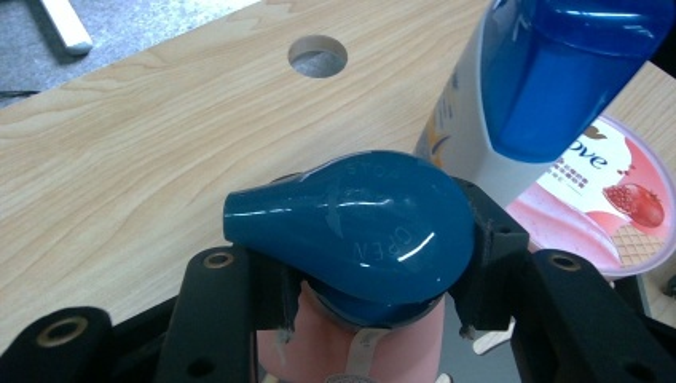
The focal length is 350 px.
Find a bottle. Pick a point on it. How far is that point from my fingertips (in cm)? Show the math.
Where the fingertips would meet: pixel (369, 197), depth: about 11.2 cm
Bottle: pixel (555, 53), depth: about 7.8 cm
Ahead = object depth - fingertip depth = 7.8 - 11.2 = -3.4 cm
Right of the fingertips: about 4.0 cm
Down from the fingertips: about -3.3 cm
Total distance = sqrt(ahead^2 + right^2 + down^2) = sqrt((-3.4)^2 + 4.0^2 + (-3.3)^2) = 6.2 cm
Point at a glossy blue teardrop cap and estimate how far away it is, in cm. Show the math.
Pixel: (364, 221)
Opposite edges: (292, 177), (452, 283)
Apparent size = sqrt((452 - 292)^2 + (283 - 177)^2) = 192 px
Physical size: about 4.4 cm
Depth = focal length * physical size / apparent size = 350 * 4.4 / 192 = 8.0 cm
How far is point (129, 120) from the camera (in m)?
0.25
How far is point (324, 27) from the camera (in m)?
0.31
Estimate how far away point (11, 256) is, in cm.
20.3
